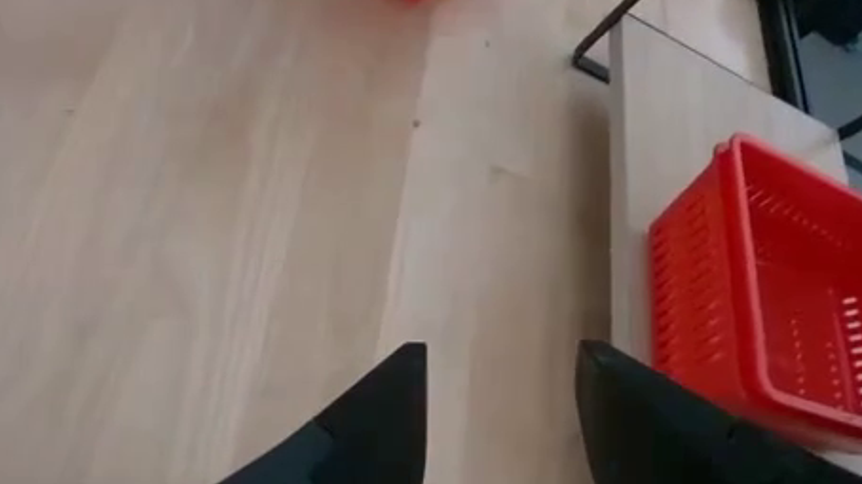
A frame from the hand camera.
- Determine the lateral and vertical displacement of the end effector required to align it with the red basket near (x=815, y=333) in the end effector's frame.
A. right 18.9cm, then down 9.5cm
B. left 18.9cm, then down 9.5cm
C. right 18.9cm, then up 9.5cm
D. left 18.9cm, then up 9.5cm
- A. right 18.9cm, then down 9.5cm
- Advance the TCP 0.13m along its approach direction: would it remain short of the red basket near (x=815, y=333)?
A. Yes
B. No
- A. Yes
